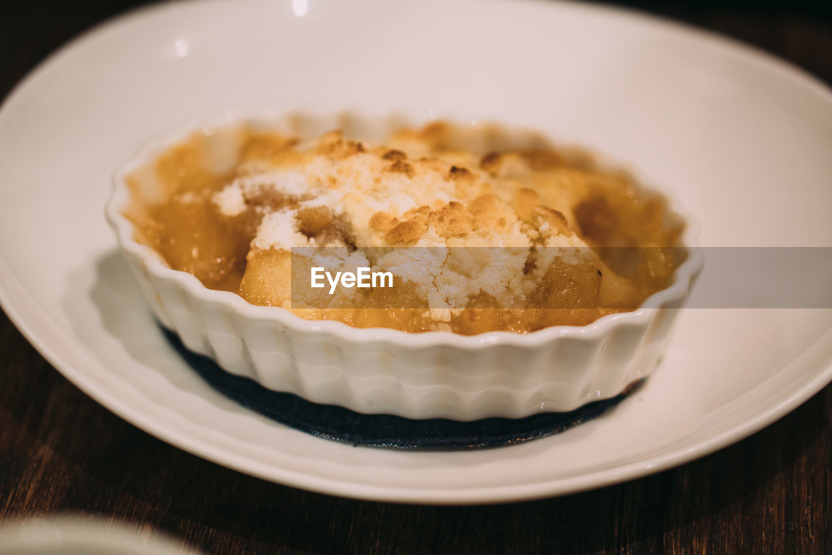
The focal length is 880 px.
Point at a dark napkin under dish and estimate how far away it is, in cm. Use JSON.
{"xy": [383, 425], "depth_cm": 20.7}
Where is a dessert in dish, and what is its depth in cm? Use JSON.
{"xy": [397, 205], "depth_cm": 21.5}
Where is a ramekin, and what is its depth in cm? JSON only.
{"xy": [397, 351], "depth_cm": 19.2}
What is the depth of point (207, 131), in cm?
24.8
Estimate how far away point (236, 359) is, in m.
0.21
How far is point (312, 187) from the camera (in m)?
0.22
